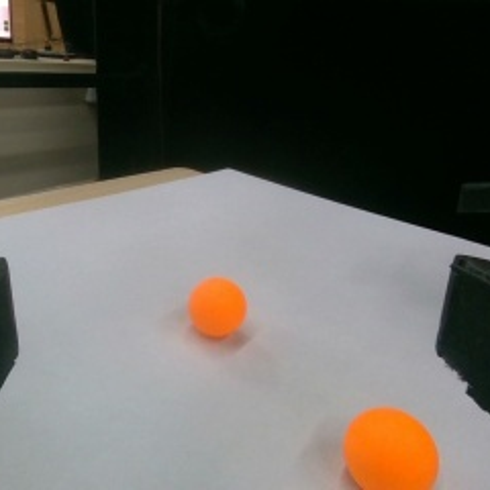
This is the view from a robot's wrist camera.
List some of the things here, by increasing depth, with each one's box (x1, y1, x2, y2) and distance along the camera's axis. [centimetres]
1. orange ball: [343, 406, 439, 490], 19.1 cm
2. orange ball: [188, 278, 247, 339], 28.9 cm

